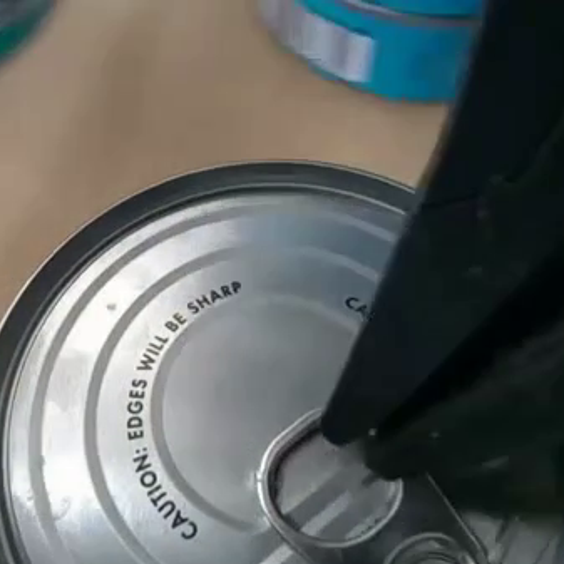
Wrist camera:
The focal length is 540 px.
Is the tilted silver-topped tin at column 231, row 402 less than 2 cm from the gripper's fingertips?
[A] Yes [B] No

[B] No

